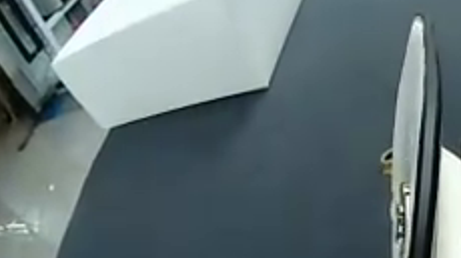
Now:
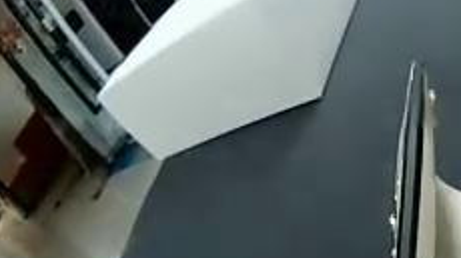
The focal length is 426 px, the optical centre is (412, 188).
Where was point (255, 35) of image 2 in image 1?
[213, 23]
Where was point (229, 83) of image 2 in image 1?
[182, 64]
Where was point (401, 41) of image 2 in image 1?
[347, 39]
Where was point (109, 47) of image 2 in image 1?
out of view
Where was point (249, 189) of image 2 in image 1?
[196, 170]
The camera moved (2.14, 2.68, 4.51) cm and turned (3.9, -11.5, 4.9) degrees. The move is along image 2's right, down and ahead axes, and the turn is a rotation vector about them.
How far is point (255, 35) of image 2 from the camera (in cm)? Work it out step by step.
In image 1: (213, 23)
Lens distortion: too large to triangulate
Depth by eye ≈ 41.4 cm
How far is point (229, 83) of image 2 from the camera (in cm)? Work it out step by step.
In image 1: (182, 64)
Lens distortion: too large to triangulate
Depth by eye ≈ 46.1 cm
